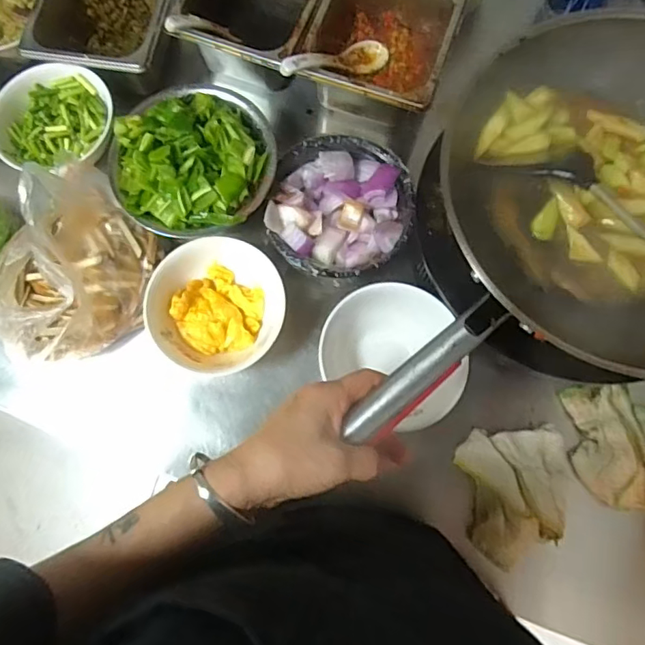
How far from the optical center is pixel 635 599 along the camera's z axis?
771mm

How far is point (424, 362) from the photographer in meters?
0.425

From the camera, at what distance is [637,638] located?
768 millimetres

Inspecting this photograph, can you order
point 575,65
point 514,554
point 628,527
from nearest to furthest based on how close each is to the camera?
point 575,65 < point 514,554 < point 628,527

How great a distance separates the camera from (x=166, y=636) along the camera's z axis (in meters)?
0.239

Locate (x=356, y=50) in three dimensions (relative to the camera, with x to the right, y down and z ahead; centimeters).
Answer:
(4.2, -33.6, 63.1)

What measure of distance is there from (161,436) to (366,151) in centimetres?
120.8

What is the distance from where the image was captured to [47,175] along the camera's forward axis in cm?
49.2

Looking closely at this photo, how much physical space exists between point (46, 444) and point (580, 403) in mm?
1322

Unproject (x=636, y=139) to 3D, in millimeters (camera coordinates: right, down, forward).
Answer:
(310, -183, 537)

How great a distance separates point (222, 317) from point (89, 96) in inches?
12.42

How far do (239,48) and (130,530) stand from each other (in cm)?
48.9

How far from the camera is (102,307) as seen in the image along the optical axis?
0.567 m

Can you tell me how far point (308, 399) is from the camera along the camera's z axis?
0.392m

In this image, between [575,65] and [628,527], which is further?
[628,527]

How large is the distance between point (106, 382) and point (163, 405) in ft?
0.580

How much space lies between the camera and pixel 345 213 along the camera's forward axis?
1.974 ft

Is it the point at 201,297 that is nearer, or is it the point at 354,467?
the point at 354,467

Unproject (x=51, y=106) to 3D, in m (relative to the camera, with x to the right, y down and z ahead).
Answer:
(-0.323, -0.258, 0.591)

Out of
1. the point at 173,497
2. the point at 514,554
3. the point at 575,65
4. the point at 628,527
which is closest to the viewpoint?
the point at 173,497

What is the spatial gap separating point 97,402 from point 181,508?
4.117ft

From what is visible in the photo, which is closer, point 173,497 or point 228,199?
point 173,497

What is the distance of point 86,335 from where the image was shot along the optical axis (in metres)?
0.541
